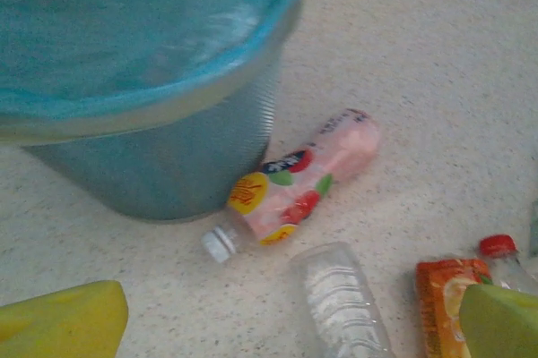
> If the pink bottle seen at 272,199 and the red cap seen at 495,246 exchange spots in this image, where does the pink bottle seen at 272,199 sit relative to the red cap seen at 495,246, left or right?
right
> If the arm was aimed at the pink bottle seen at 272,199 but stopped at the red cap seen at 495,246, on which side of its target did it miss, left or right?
right
